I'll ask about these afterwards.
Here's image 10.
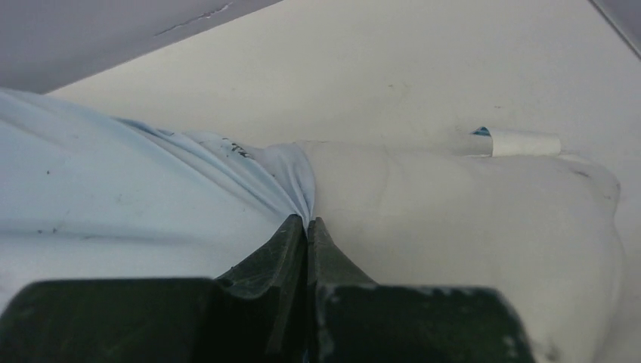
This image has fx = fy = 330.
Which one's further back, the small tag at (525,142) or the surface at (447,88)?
the surface at (447,88)
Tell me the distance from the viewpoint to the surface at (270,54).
38.7cm
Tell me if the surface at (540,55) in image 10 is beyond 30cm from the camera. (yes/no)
yes
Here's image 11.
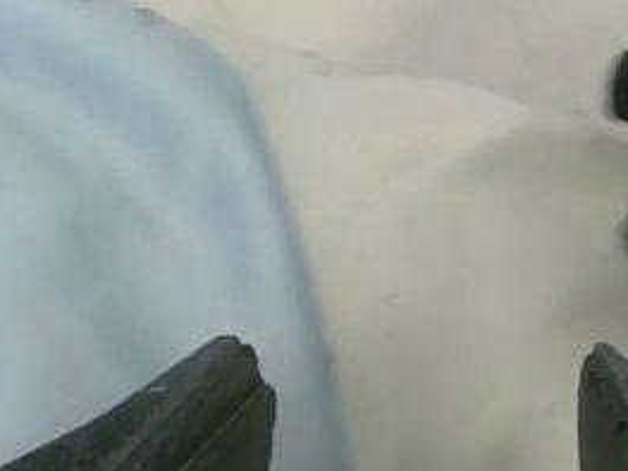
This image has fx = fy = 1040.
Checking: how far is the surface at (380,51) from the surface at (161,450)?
35.2cm
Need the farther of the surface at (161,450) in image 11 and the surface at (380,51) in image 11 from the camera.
the surface at (380,51) in image 11
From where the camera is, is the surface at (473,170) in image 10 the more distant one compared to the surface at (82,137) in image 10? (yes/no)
yes
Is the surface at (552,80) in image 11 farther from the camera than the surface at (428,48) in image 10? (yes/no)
yes
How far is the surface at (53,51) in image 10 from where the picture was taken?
35.2cm
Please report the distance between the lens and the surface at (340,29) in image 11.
43.8cm
